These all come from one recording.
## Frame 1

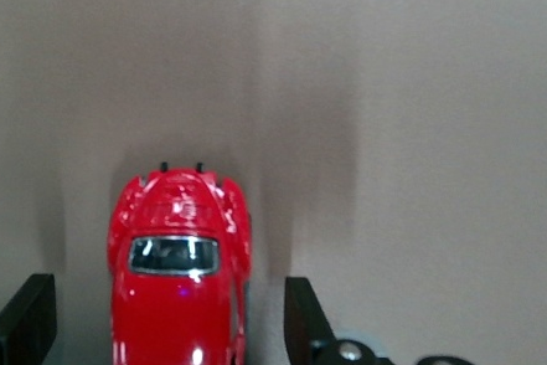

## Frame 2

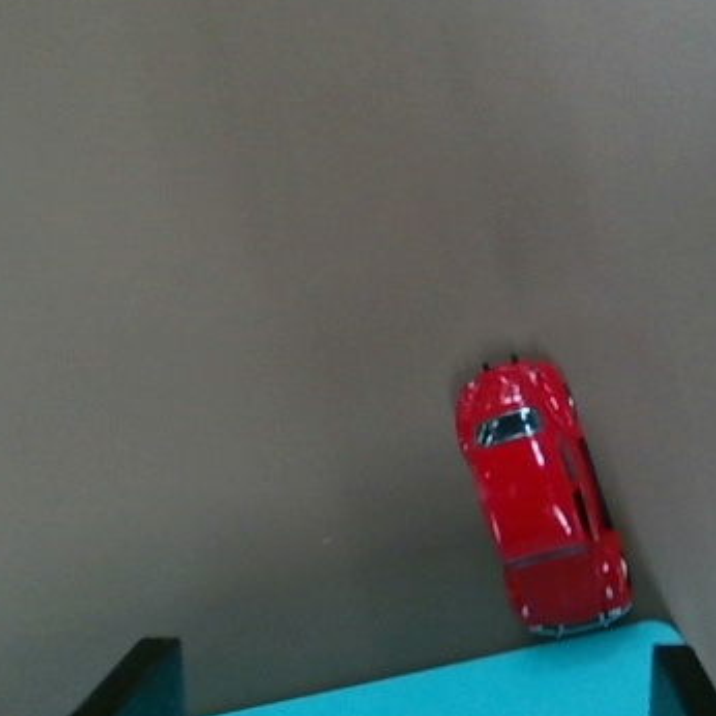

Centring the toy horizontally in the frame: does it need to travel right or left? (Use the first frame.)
right
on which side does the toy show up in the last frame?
right
